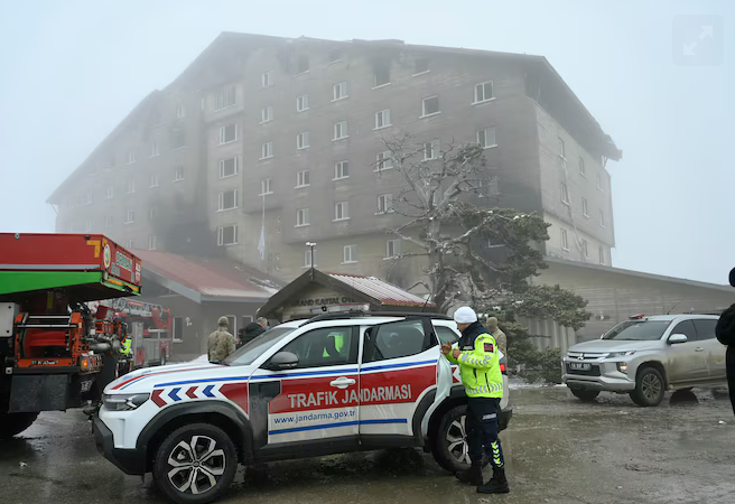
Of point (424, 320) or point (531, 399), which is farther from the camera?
point (531, 399)

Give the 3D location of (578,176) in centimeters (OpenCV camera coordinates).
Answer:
(1123, -402, 3125)

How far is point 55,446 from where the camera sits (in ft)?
27.6

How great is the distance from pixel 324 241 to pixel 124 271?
75.3ft

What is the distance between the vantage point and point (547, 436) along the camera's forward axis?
8789mm

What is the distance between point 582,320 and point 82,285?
15.6 meters

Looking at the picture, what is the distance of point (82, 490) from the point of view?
602cm

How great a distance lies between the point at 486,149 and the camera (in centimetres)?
2708

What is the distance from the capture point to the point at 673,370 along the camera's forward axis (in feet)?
39.5

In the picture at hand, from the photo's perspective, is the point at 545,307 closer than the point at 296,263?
Yes

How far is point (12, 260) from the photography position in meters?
7.67

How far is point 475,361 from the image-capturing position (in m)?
5.80

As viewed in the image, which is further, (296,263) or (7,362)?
(296,263)

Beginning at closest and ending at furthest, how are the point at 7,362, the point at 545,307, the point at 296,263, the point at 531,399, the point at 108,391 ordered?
the point at 108,391, the point at 7,362, the point at 531,399, the point at 545,307, the point at 296,263

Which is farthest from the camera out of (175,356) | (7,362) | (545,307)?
(175,356)

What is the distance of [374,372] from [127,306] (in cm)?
1565

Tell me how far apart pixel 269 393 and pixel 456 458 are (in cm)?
219

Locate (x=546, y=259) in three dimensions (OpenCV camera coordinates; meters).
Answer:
(7.39, 0.30, 24.31)

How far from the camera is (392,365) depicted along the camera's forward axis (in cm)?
620

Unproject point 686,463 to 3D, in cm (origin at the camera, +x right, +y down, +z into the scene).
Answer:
(377, 250, 695)

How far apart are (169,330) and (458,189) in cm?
1282

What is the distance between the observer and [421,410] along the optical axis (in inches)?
241

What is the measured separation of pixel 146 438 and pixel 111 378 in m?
4.17
